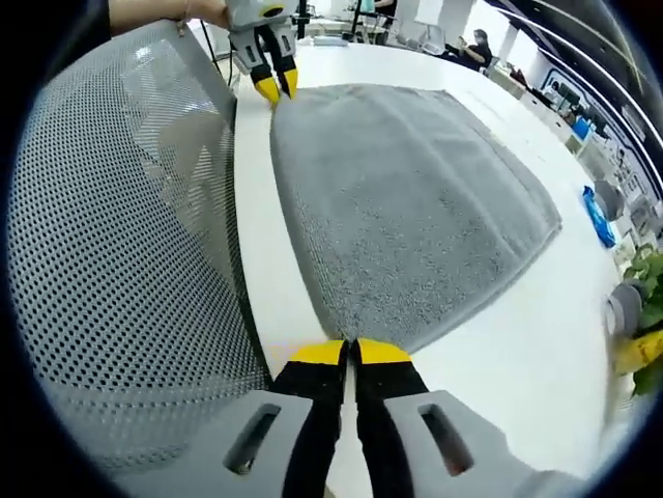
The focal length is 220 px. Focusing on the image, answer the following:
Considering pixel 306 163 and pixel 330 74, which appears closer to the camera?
pixel 306 163

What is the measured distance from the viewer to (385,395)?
0.191ft

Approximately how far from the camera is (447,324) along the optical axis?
0.431 ft

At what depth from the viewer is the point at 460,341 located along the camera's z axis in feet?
0.414

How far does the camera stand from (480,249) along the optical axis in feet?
0.533

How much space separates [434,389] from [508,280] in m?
0.115

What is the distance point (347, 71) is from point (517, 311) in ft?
1.596

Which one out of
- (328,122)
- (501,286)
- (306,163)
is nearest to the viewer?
(501,286)

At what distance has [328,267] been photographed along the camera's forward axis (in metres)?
0.145

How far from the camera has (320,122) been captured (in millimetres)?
228

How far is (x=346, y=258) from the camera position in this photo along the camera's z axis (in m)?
0.149

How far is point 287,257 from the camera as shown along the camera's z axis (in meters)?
0.146

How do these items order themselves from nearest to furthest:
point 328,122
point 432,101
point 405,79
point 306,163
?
point 306,163 < point 328,122 < point 432,101 < point 405,79

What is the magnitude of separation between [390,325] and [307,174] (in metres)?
0.138

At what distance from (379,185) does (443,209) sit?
0.201 ft

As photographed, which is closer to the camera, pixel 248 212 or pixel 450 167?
pixel 248 212

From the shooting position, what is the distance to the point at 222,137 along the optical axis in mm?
204

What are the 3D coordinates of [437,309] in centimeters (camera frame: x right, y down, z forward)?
(6.4, 4.6, 13.6)

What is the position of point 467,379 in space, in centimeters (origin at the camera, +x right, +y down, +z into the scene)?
(8.6, 9.6, 11.2)

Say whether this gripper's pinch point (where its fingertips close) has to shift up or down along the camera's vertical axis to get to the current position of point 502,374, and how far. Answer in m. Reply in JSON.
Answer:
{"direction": "down", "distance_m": 0.047}

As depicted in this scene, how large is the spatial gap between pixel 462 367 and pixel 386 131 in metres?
0.245

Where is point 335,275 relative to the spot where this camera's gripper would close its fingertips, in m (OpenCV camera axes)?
(-0.017, -0.033, 0.015)

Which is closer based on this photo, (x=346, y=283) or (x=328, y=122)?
(x=346, y=283)

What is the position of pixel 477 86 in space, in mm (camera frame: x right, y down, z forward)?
(466, -542, 515)

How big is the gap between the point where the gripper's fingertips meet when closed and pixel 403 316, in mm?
28

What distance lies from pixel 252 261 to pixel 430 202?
0.152 m

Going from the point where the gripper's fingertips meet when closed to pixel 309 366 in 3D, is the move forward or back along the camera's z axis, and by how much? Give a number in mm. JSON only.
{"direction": "back", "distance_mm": 50}
